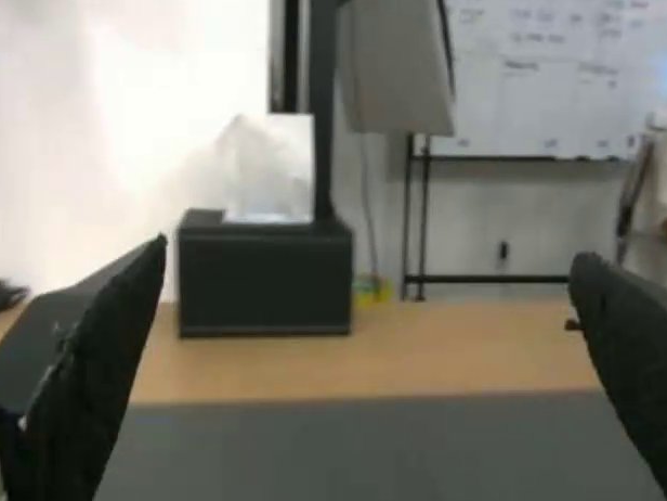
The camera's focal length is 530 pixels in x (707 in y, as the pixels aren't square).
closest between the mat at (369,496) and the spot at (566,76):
the mat at (369,496)
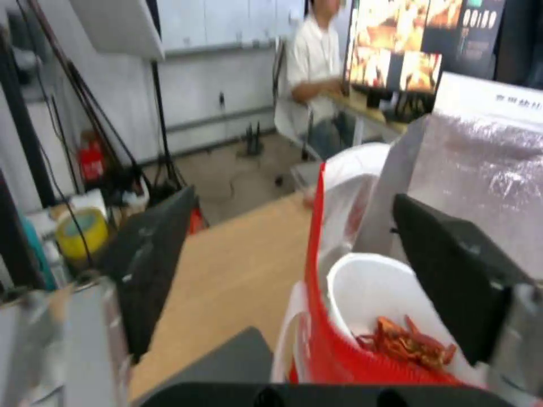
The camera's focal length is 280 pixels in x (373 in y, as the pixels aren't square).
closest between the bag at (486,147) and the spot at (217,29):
the bag at (486,147)
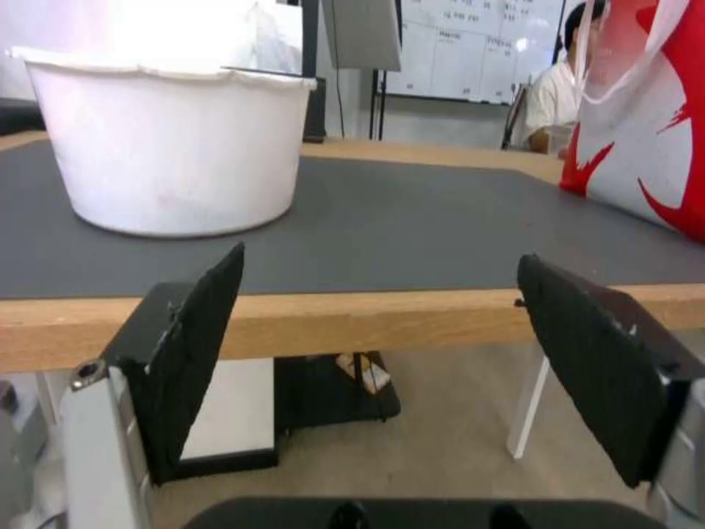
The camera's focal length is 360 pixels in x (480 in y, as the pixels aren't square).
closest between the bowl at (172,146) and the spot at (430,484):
the bowl at (172,146)
